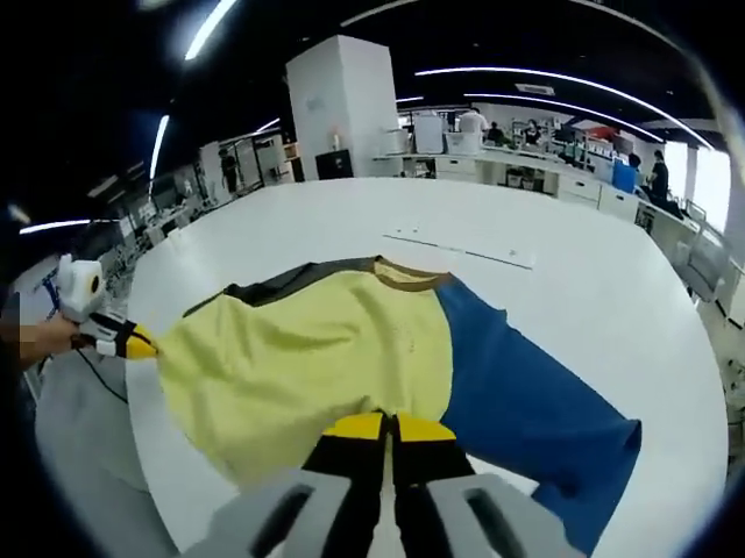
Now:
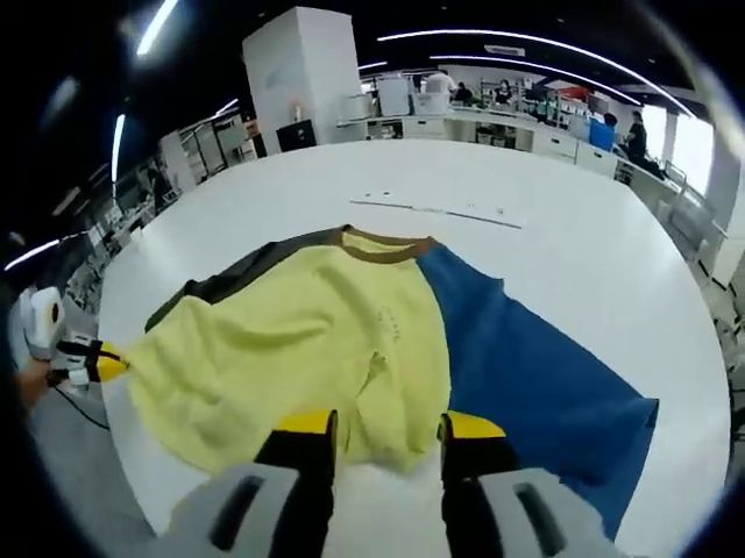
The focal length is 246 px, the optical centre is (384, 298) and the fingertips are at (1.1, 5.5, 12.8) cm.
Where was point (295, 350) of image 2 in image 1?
[323, 354]
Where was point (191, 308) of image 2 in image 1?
[231, 307]
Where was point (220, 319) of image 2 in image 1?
[259, 320]
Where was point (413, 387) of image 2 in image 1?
[420, 395]
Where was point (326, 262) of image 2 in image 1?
[358, 284]
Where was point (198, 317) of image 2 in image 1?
[238, 316]
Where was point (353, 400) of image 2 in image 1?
[367, 400]
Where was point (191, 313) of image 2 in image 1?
[231, 311]
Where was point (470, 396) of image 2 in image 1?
[466, 409]
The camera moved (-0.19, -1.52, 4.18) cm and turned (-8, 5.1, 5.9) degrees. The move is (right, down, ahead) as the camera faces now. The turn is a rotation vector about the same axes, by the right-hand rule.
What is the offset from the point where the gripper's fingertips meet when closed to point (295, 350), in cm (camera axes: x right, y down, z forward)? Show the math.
Same point in image 1: (323, 354)
Lens distortion: small
Corrected for the turn = (323, 354) rotated by (8, -5.1, -5.9) degrees = (305, 327)
Shift in y = 327 − 350 = -23 px
Pixels from centre = 327 − 298 = 29 px
Depth = (focal length × move down − pixels from centre × move ahead) ÷ shift = (246 × (-1.52) − 29 × 4.18) ÷ (-23) = (-373.92 − 121.22) ÷ (-23) = -495.14 ÷ (-23) = 21.5 cm
Right of the camera ≈ -8.3 cm
Down from the camera ≈ 4.8 cm
Offset = (right, down, depth) − fingertips = (-8.3, 4.8, 21.5) − (1.1, 5.5, 12.8) = (-9.4, -0.7, 8.7) cm
Would closing now pinch that exact spot? no
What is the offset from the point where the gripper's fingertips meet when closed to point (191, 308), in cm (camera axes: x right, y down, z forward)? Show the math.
Same point in image 1: (231, 307)
Lens distortion: too large to triangulate
Depth by eye ≈ 22.9 cm
Right of the camera ≈ -23.2 cm
Down from the camera ≈ 1.2 cm
Offset = (right, down, depth) − fingertips = (-23.2, 1.2, 22.9) − (1.1, 5.5, 12.8) = (-24.3, -4.3, 10.1) cm
Would closing now pinch that exact spot? no
